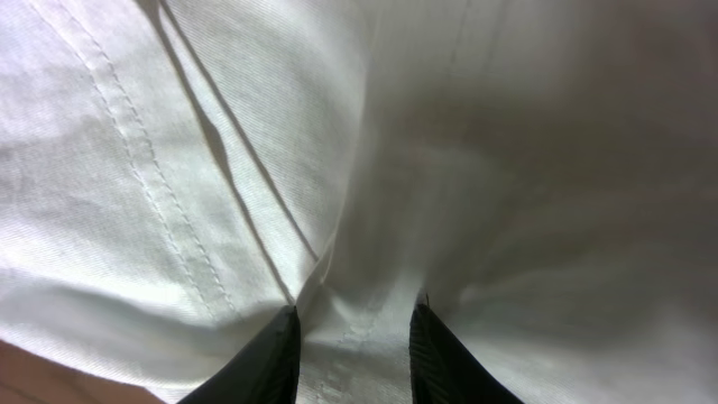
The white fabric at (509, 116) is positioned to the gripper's right.
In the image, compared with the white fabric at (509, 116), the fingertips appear lower.
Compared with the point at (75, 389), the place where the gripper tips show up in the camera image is higher.
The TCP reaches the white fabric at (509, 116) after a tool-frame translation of 1.4 inches to the right, 2.1 inches up and 0.5 inches forward.
